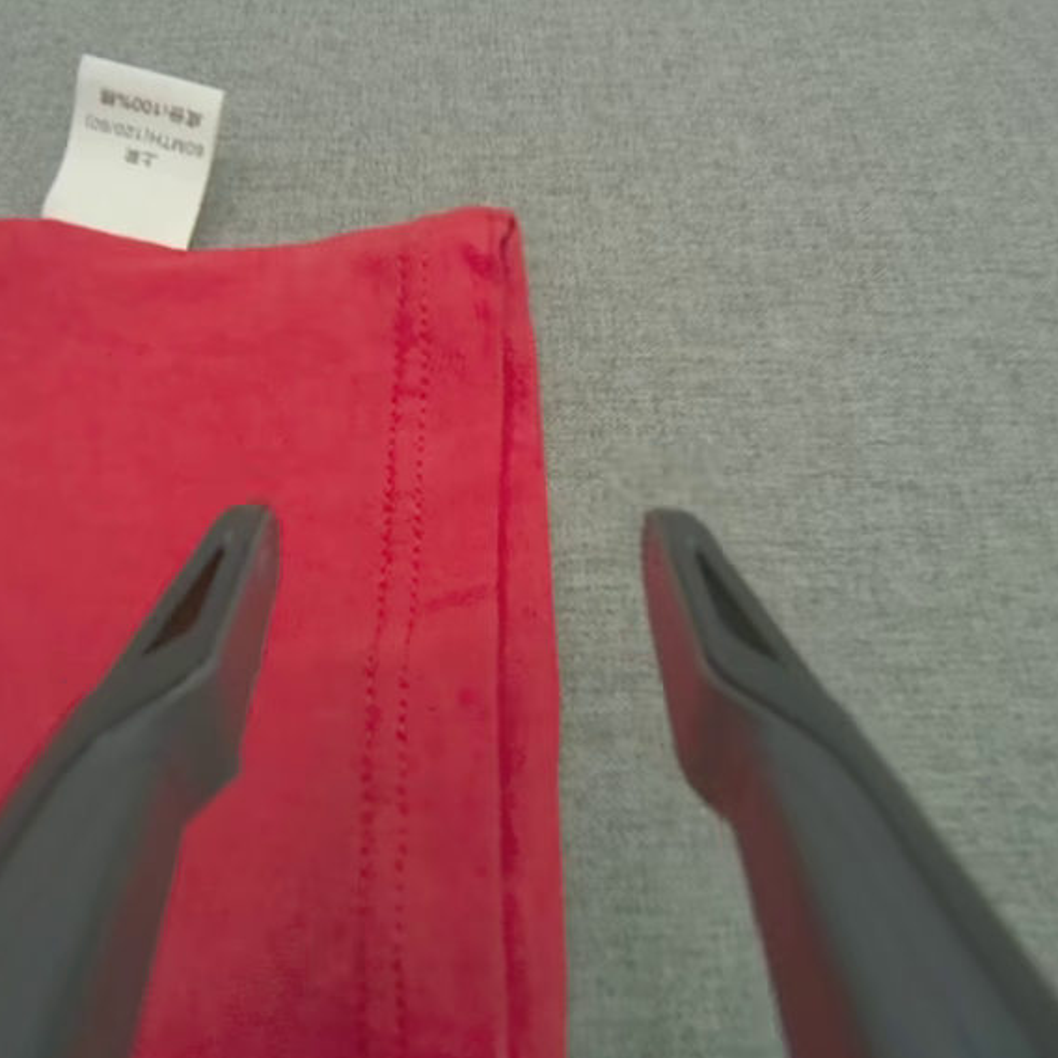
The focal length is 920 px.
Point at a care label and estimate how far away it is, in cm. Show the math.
Position in the image: (133, 151)
Opposite edges: (115, 233), (155, 72)
Size in the image = √((155 − 115)² + (233 − 72)²) = 166 px
Physical size ≈ 3.0 cm
Distance = focal length × physical size / size in the image = 920 × 3.0 / 166 = 16.6 cm
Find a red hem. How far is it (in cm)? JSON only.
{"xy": [461, 403], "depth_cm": 14.8}
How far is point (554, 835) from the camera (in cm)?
11.8
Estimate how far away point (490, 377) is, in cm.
14.9
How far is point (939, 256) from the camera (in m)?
0.170
